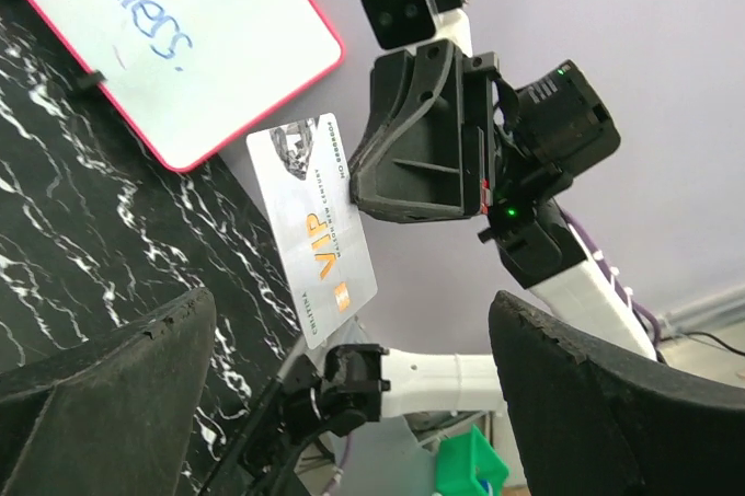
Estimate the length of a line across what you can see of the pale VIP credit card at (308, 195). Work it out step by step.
True span: about 8.4 cm
Opposite edges: (289, 123), (343, 321)
Apparent span = sqrt((343 - 289)^2 + (321 - 123)^2) = 205 px
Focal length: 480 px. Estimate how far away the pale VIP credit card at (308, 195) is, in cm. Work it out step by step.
Distance from the camera = focal length * true span / apparent span = 480 * 8.4 / 205 = 19.7 cm
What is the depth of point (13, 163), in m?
0.45
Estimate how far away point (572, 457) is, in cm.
9.0
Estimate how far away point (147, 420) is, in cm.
9.9
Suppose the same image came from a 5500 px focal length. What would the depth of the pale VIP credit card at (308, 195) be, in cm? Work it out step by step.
Distance from the camera = focal length * true span / apparent span = 5500 * 8.4 / 205 = 225.4 cm
